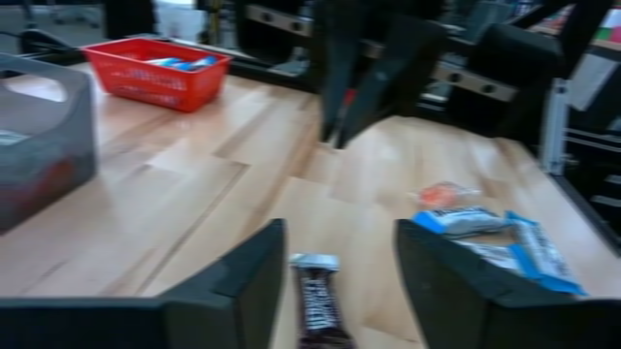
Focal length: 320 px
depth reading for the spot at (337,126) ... 147mm
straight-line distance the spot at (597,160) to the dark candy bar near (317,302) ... 567mm
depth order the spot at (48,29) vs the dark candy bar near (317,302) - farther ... The spot at (48,29)
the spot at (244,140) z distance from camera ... 369mm
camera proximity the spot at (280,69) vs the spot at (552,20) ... The spot at (552,20)
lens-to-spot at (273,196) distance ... 284mm
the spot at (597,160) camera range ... 505mm
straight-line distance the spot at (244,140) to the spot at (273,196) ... 115mm
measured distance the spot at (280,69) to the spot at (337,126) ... 464mm
